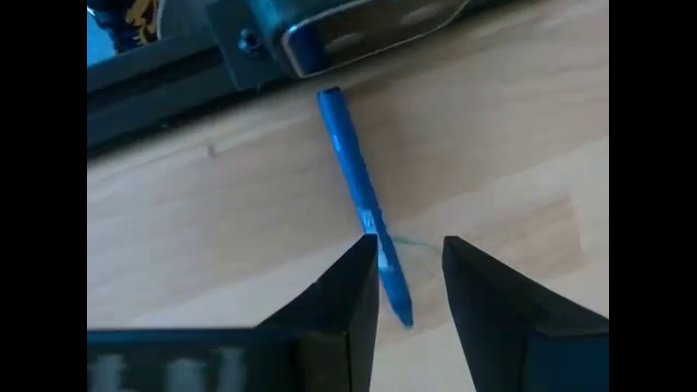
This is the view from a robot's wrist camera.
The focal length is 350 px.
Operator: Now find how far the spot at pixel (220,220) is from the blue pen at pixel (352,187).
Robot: 44 mm or so.
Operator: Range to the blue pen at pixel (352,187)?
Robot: 111 mm, roughly.
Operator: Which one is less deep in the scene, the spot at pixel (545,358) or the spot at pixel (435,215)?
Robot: The spot at pixel (545,358) is closer to the camera.
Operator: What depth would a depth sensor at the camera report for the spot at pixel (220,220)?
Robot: Roughly 117 mm from the viewpoint.
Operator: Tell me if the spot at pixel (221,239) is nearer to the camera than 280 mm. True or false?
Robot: True.
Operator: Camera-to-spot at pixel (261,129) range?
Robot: Roughly 110 mm.
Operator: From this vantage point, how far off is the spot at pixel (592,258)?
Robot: It's roughly 128 mm from the lens.
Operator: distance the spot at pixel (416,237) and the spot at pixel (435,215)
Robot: About 10 mm.
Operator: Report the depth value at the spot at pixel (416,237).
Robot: Somewhere near 122 mm.
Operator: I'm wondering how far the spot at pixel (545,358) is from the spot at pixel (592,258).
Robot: 97 mm
